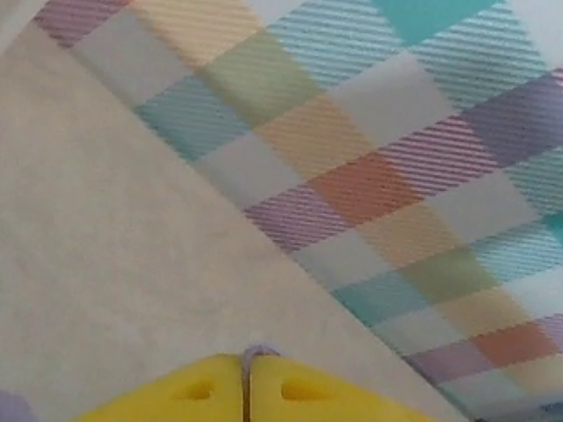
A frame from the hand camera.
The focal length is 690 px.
| depth of point (513, 6) | 54.2 cm. |
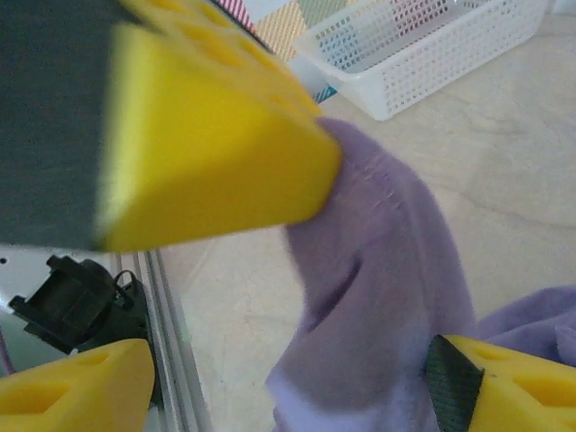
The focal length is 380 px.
| depth of point (358, 91) | 52.6 cm. |
